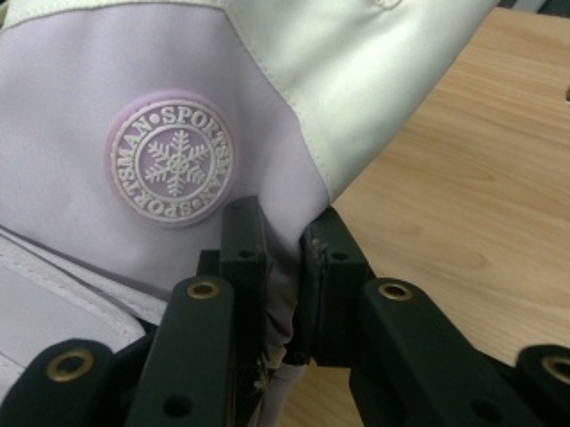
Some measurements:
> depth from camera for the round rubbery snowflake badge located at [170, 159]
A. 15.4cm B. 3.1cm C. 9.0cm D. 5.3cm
C. 9.0cm
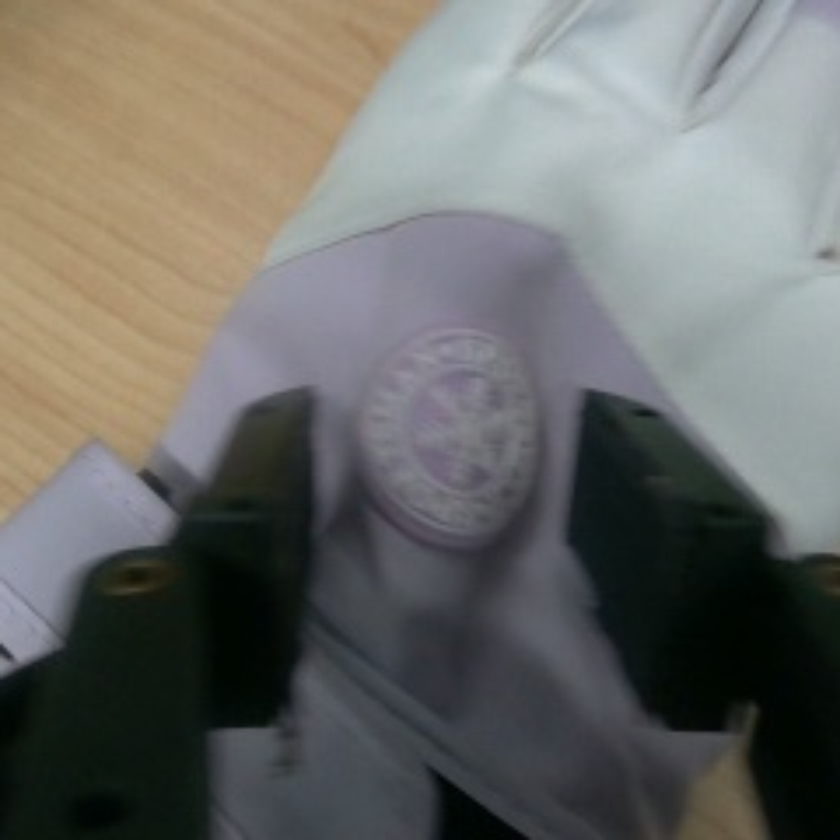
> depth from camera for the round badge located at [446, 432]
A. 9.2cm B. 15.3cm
A. 9.2cm
